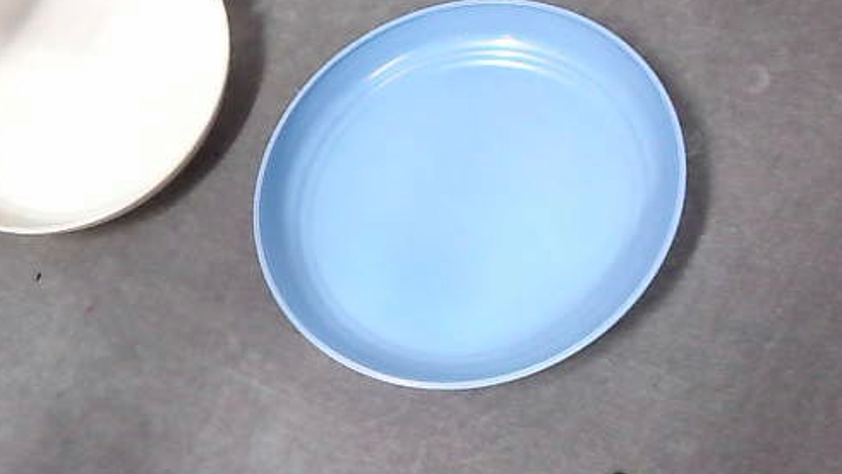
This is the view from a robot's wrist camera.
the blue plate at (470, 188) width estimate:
200 millimetres
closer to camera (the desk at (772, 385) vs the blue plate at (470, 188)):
the desk
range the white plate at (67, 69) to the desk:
427 millimetres
